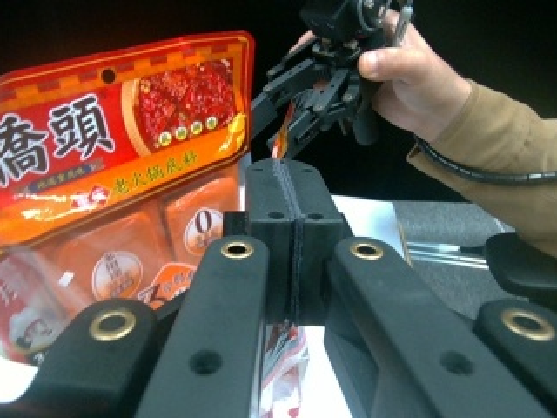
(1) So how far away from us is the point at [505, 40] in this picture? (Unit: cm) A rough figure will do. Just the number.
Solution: 85
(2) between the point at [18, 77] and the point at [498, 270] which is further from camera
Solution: point at [498, 270]
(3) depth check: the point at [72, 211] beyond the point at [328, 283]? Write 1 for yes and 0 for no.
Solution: 1
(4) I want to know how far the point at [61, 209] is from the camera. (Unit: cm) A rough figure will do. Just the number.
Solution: 20
